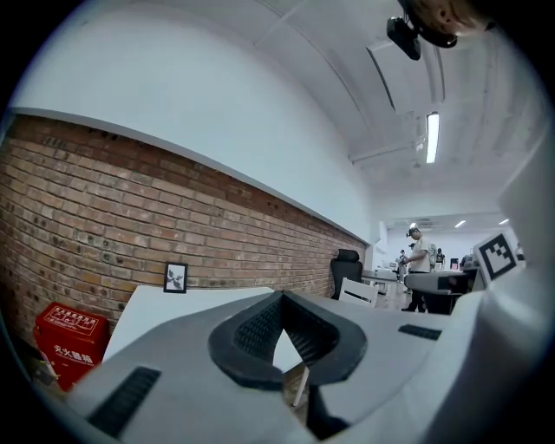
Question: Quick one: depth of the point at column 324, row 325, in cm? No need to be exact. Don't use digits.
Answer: six centimetres

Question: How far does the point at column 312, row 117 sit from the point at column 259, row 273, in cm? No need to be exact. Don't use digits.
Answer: one hundred seventy-nine centimetres

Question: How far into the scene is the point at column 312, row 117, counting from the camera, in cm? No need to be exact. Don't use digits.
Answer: one hundred thirty-one centimetres

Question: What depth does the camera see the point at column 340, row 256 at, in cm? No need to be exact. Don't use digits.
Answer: one hundred sixty-two centimetres

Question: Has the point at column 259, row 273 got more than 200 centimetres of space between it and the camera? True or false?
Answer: false

